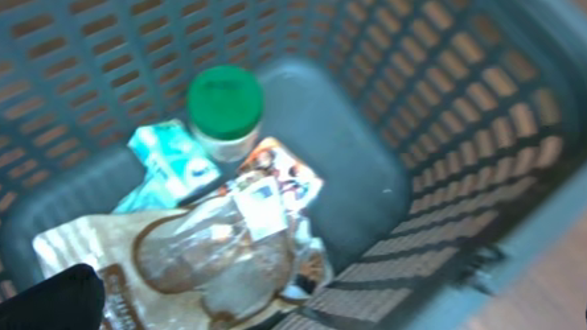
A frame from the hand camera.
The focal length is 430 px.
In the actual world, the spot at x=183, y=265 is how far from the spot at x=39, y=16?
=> about 21.1 cm
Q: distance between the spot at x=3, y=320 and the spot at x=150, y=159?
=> about 34.3 cm
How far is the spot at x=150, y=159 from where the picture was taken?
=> about 40.3 cm
